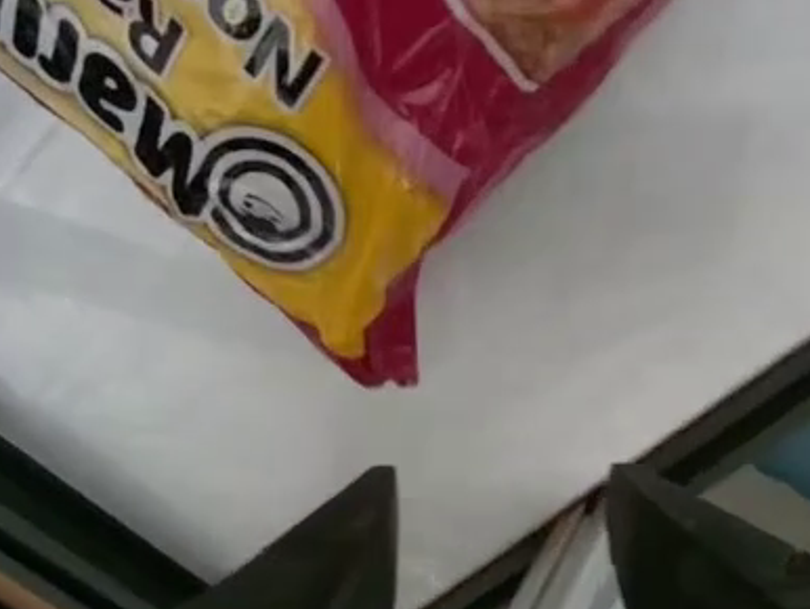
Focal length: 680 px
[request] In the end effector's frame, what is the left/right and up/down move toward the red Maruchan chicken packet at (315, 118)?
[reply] 2.8 centimetres to the left, 5.7 centimetres up
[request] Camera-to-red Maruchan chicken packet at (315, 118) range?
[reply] 9.7 centimetres
